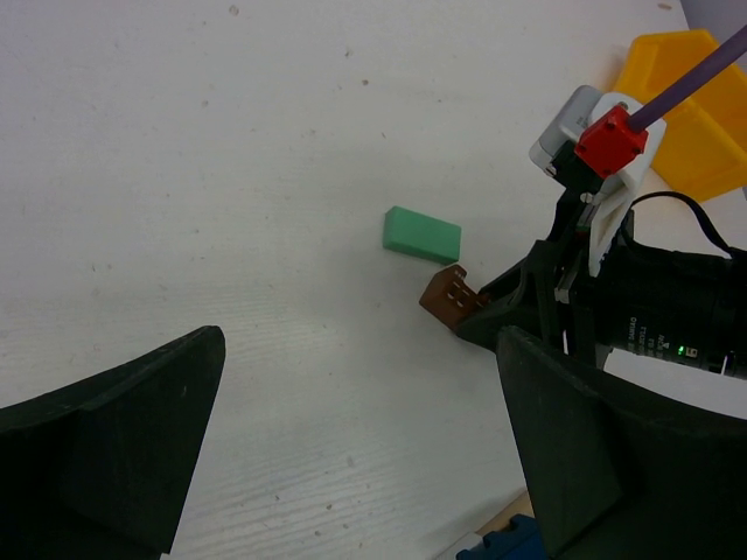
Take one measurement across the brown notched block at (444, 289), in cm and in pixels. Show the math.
Real size ≈ 3.8 cm
Endpoints: (433, 276), (466, 315)
Size in the image = √((466 - 433)² + (315 - 276)²) = 51 px
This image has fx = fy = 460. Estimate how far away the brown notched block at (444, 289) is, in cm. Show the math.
Depth = focal length × real size / size in the image = 460 × 3.8 / 51 = 34.3 cm
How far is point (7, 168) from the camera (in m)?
0.247
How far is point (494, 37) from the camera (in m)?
0.456
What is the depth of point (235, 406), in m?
0.269
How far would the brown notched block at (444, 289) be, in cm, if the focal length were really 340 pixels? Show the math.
Depth = focal length × real size / size in the image = 340 × 3.8 / 51 = 25.3 cm
